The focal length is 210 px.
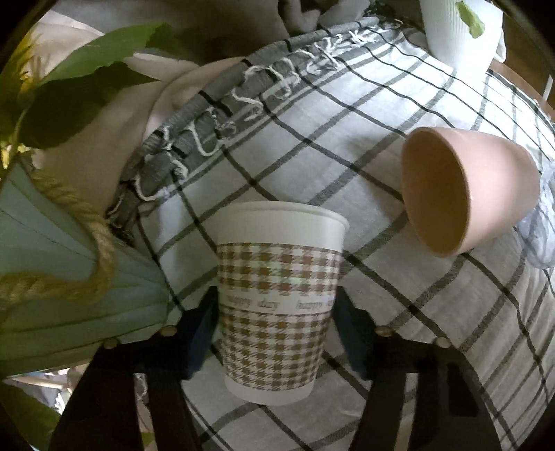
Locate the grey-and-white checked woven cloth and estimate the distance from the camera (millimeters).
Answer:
(398, 312), 114 millimeters

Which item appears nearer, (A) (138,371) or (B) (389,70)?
(A) (138,371)

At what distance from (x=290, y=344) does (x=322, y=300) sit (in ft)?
0.079

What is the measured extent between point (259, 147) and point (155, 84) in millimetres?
136

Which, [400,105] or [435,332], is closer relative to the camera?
[435,332]

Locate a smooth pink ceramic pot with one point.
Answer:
[486,187]

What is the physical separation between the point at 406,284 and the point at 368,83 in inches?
8.35

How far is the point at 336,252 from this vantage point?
3.75 inches

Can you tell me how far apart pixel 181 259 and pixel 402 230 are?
180 mm

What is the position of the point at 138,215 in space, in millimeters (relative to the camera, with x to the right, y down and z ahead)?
(-148, -22, 199)

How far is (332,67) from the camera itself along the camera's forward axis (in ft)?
0.635

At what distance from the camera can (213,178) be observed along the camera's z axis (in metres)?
0.196

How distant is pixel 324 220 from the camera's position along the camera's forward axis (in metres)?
0.088

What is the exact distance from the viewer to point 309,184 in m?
0.161

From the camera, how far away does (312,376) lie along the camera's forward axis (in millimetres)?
92

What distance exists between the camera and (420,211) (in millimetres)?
107

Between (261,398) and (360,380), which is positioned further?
(360,380)

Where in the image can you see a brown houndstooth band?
(276,347)

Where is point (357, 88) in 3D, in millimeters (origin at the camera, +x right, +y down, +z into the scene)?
(90, -159, 179)

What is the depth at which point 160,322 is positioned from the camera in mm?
157
